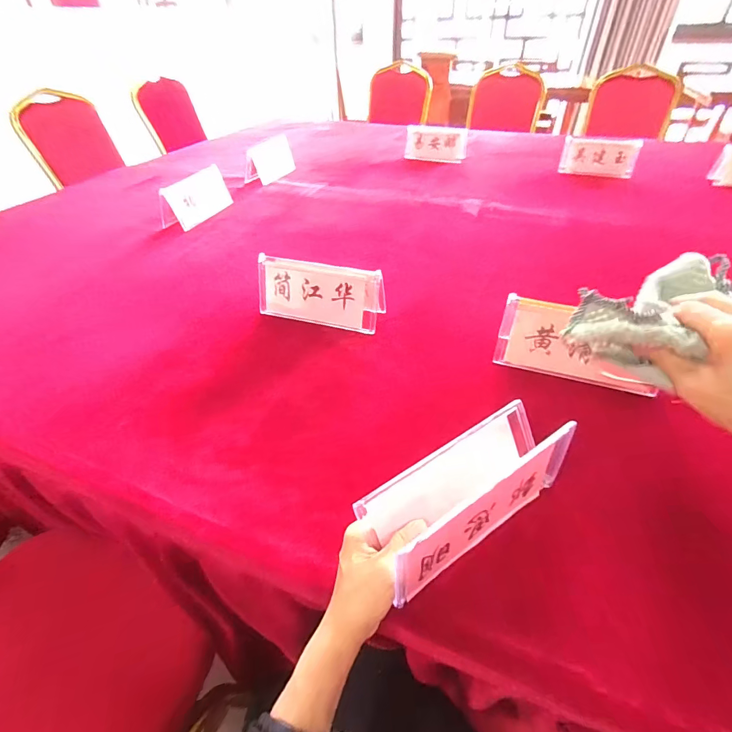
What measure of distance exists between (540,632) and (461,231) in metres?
0.809

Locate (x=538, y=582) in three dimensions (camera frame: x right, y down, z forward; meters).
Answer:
(0.163, 0.206, 0.370)

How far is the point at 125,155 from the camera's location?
2.041 metres

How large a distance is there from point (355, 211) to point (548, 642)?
95.7cm

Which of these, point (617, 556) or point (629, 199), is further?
point (629, 199)

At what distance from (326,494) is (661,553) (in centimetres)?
34.0

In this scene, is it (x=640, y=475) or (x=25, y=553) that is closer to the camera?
(x=640, y=475)

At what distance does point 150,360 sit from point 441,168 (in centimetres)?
116.9

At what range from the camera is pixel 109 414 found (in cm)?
53.9

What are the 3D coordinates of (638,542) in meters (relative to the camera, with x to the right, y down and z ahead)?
(0.278, 0.180, 0.398)

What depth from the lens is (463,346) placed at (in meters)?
0.616

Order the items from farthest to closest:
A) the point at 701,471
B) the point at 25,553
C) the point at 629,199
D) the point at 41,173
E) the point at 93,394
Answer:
the point at 41,173 → the point at 629,199 → the point at 25,553 → the point at 93,394 → the point at 701,471

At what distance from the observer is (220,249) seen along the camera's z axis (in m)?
0.897

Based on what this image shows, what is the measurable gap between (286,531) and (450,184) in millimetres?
1194

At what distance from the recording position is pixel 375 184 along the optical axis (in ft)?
4.017

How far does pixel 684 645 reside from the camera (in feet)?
1.094

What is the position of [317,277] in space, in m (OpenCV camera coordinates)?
(-0.081, -0.147, 0.648)

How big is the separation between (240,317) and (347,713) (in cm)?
58.8

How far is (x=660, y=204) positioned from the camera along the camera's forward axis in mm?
1079

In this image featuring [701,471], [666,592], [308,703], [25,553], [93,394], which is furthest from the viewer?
[25,553]

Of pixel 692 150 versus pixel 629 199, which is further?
pixel 692 150

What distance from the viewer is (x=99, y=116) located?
74.16 inches

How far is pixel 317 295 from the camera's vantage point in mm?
659
